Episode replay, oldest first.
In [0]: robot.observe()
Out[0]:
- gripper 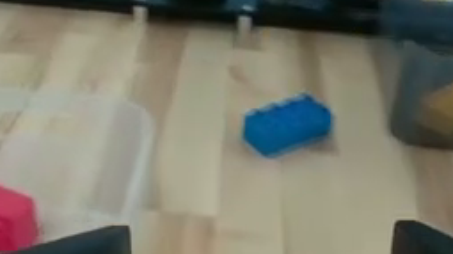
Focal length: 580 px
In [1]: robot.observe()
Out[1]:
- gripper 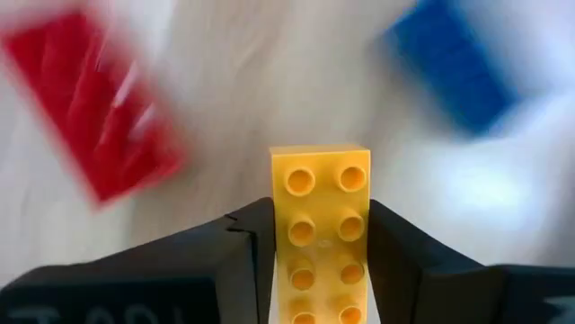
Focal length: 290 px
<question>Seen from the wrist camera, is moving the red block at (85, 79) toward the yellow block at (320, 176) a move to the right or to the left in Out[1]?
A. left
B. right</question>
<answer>B. right</answer>
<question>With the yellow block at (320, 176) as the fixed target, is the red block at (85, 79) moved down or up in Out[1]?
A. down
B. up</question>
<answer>A. down</answer>
